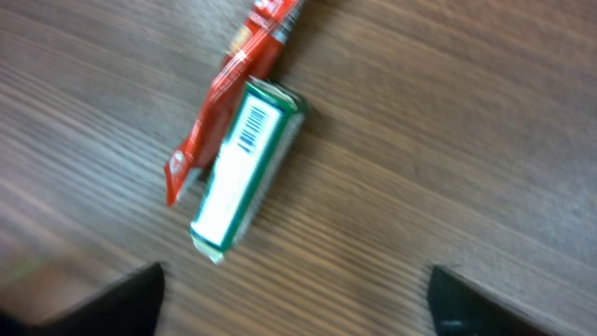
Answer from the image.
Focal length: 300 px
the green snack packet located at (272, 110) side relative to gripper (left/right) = left
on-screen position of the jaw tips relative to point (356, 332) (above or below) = above
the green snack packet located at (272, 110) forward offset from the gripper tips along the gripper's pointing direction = 0.07m
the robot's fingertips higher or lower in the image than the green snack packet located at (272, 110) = lower
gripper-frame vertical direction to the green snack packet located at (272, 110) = up
